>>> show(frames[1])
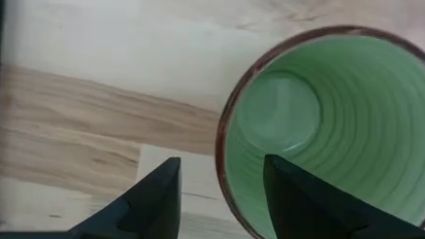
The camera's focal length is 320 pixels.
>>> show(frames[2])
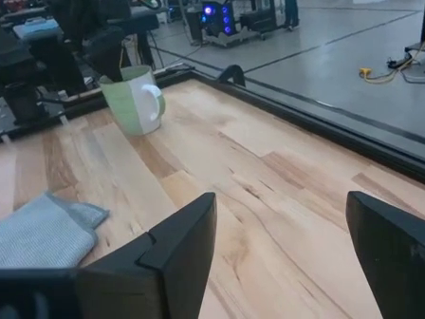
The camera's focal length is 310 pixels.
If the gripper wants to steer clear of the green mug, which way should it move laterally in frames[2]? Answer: Right
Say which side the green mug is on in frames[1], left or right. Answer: Right
